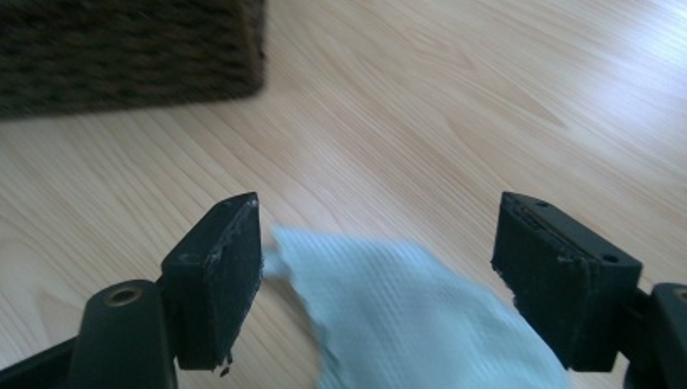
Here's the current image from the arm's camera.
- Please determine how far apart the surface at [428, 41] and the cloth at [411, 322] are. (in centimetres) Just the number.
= 19.8
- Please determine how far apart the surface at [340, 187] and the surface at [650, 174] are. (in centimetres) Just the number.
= 18.9
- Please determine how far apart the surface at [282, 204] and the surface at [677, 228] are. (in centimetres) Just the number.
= 22.4
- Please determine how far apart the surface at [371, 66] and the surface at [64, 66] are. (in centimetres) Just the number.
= 18.5
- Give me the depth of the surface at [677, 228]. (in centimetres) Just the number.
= 20.4
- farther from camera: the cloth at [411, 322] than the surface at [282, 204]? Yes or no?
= No
